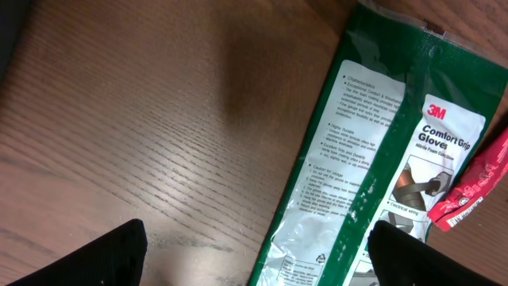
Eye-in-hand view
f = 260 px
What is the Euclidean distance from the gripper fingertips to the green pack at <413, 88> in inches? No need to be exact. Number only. 7
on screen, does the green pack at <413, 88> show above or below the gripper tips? above
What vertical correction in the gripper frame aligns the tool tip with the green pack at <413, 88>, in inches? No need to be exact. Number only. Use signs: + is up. 1
